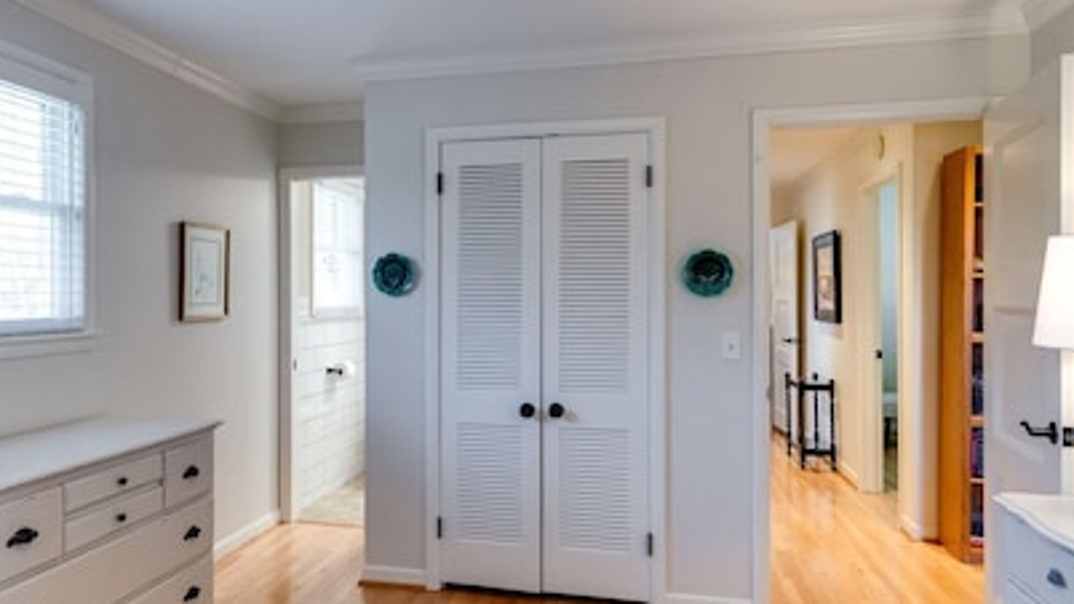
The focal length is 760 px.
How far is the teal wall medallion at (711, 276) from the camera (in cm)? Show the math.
Edges: (681, 273), (735, 273)
Physical size ~ 21.8 cm
Apparent size = 735 - 681 = 54 px
Depth = focal length * physical size / apparent size = 760 * 21.8 / 54 = 306.8 cm
